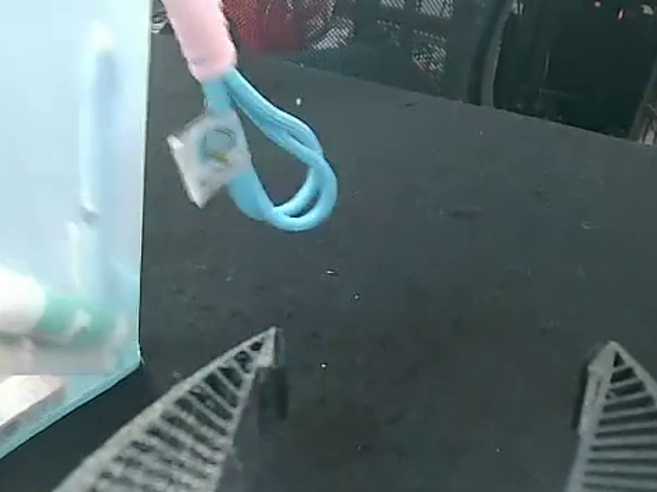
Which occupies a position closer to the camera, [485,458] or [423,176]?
[485,458]

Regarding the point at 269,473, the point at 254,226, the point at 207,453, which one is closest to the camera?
the point at 207,453

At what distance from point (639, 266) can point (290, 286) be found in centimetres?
18.0

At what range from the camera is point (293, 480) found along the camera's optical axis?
0.250m

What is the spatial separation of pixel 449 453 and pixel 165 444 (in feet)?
0.607

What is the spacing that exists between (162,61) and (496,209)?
273 millimetres

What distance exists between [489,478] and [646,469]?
0.573 feet

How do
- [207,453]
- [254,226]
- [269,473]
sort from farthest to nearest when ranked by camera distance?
[254,226] > [269,473] > [207,453]

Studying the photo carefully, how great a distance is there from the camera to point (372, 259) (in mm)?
329

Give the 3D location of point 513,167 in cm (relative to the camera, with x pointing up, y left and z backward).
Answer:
(4.8, -11.2, -37.9)

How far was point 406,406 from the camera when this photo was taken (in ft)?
0.889

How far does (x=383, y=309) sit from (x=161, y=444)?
217 millimetres

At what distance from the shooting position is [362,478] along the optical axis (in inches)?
9.86

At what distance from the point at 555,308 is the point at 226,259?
16.7 centimetres

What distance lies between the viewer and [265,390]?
4.61 inches

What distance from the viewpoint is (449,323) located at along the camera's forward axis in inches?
11.84

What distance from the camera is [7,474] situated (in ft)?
0.838

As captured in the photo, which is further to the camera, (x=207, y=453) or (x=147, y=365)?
(x=147, y=365)

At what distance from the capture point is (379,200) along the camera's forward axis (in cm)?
36.0

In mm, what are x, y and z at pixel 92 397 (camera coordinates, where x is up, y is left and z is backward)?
(-66, 103, -277)

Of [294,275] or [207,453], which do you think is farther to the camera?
[294,275]

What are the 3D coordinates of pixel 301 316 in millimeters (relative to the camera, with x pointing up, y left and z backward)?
(-34, 13, -305)

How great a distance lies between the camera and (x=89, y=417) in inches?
10.71
